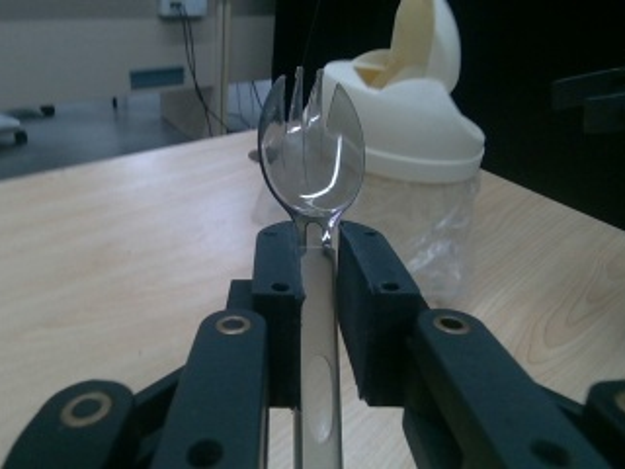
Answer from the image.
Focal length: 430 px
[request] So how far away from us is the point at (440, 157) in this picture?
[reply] 27.5 cm.
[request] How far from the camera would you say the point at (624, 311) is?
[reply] 40.6 cm.
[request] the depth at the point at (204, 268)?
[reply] 36.4 cm.
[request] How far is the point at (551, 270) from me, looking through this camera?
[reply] 44.3 cm.
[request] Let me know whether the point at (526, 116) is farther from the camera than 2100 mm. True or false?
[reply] False.
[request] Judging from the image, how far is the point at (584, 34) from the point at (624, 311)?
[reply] 75.6 cm.
